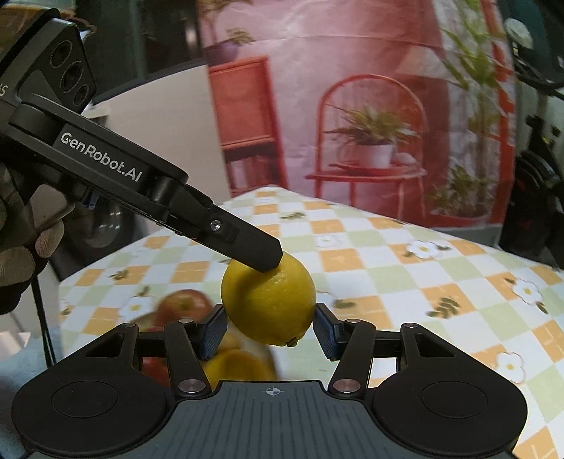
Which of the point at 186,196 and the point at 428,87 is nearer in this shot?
the point at 186,196

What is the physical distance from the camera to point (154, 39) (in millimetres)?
954

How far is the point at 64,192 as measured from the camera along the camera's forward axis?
0.326 ft

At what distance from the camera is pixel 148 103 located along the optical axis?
102.4 cm

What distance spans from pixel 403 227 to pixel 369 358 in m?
0.400

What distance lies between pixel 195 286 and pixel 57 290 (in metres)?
0.862

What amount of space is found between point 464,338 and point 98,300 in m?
0.475

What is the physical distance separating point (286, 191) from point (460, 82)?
2.615 ft

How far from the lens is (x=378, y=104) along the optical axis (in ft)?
2.376

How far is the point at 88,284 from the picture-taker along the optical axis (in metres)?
0.377

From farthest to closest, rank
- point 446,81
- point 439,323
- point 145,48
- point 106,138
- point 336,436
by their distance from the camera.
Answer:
point 145,48 → point 446,81 → point 439,323 → point 106,138 → point 336,436

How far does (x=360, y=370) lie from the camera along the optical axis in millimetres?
62

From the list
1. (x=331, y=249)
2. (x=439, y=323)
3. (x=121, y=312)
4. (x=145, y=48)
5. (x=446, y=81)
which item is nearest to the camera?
(x=439, y=323)

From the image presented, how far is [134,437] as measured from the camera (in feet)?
0.117

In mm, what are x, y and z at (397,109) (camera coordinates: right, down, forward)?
(426, -460, 723)

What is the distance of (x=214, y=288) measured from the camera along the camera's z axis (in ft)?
1.094

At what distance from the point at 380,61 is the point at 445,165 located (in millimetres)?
443

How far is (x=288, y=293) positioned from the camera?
12.5cm

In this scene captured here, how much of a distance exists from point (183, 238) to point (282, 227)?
186 mm

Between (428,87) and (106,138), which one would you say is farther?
(428,87)

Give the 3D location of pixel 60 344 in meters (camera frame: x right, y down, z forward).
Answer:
(-0.286, 0.133, 0.254)

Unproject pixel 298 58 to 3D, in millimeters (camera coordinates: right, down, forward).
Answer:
(89, -592, 672)

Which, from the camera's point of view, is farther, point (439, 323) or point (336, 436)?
point (439, 323)
